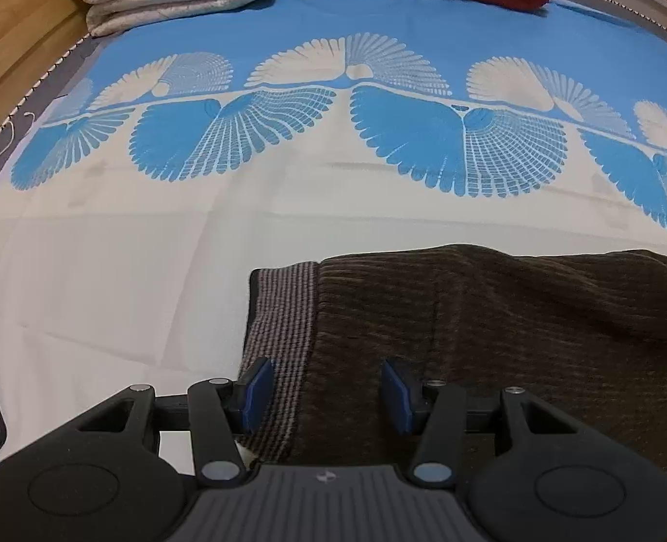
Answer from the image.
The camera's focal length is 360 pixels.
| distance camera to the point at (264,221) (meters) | 0.322 |
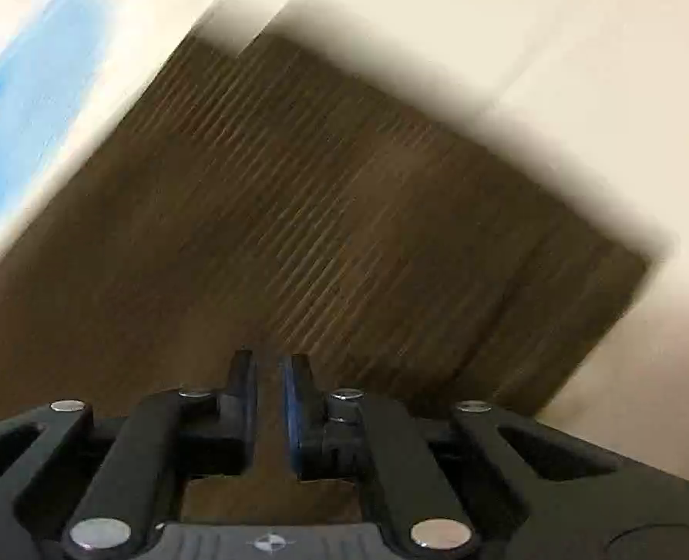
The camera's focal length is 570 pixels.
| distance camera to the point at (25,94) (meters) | 0.368 |
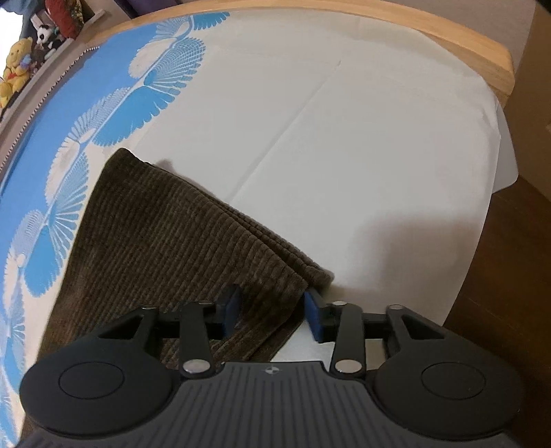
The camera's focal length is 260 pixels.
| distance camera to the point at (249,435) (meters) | 0.037 |
